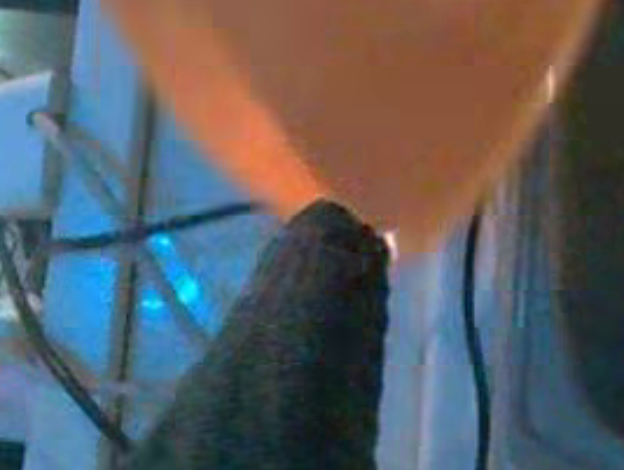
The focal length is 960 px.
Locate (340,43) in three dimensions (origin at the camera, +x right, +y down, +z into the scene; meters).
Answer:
(0.007, -0.046, 0.227)

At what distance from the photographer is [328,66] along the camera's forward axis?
0.230 metres

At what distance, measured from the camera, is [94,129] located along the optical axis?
520 mm

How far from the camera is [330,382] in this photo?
7.7 cm

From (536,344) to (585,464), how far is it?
0.091 meters

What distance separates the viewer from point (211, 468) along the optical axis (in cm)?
6.8

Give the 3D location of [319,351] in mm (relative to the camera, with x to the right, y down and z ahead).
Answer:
(1, 9, 78)

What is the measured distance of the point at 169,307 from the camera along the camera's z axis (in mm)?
518

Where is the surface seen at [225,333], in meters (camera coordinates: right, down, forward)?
(-0.007, 0.008, 0.081)

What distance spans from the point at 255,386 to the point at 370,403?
1.3 centimetres

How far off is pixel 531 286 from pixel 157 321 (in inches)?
7.81

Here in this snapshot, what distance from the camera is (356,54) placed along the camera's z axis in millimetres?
223

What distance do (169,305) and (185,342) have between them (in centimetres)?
2.2

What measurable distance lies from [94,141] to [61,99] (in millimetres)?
27

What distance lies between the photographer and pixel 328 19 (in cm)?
22.9

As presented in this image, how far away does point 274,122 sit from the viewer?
24.3cm

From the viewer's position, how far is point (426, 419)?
52.2cm
